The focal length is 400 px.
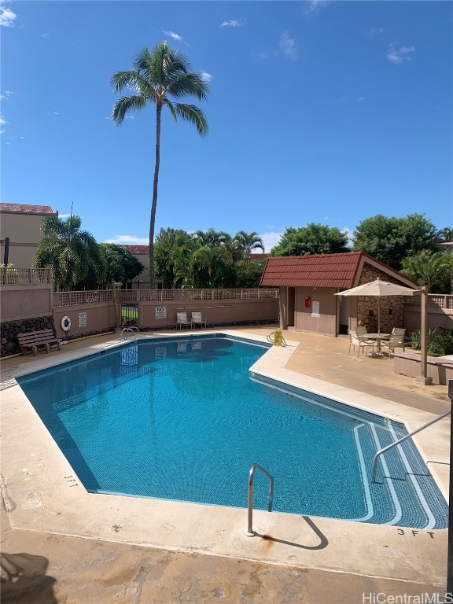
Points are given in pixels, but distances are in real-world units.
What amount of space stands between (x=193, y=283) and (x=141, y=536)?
80.8 ft

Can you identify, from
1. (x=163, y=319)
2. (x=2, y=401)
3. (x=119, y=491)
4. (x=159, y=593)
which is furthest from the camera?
(x=163, y=319)

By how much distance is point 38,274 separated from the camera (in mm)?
17516

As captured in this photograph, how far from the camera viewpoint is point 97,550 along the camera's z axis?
3957mm

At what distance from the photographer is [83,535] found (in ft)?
14.0

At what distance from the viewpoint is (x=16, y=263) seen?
39.0 m

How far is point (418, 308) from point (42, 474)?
17.9 meters

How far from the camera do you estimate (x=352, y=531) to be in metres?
4.40

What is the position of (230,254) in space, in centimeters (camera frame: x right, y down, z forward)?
(32, -433, 3609)

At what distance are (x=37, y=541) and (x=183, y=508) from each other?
1.65 m

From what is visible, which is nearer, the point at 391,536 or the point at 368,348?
the point at 391,536

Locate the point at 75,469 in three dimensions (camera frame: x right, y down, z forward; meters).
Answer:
(-2.64, 2.95, 6.96)

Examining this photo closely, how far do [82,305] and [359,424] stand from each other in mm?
15577

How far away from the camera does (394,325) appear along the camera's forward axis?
19641 mm

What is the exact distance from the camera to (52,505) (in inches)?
196

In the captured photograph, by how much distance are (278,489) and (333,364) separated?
815 centimetres

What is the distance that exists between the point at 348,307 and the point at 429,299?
373 centimetres

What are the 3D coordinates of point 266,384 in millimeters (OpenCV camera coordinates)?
(1239, 2564, 12383)

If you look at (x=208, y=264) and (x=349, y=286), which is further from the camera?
(x=208, y=264)

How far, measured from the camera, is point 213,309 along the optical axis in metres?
24.9

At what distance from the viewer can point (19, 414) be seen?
8.72 m

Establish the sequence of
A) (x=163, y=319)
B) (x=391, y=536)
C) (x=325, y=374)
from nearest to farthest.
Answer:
1. (x=391, y=536)
2. (x=325, y=374)
3. (x=163, y=319)

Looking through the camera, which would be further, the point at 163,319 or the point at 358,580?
the point at 163,319
